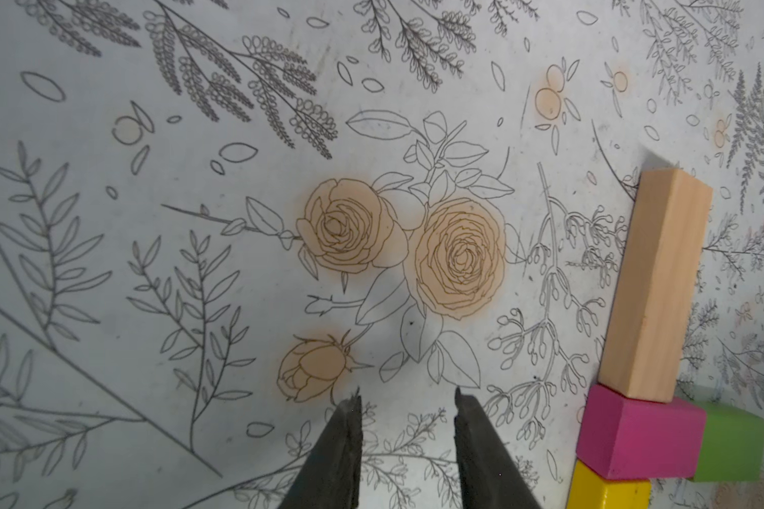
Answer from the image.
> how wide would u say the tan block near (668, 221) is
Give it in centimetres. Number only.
3.1
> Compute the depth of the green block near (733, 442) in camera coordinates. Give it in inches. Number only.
6.5
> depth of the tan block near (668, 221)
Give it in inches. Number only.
5.4
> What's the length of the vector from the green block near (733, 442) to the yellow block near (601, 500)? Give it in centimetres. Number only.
9.0
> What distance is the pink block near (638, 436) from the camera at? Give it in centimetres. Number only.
13.4
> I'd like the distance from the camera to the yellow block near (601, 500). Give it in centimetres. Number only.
13.1
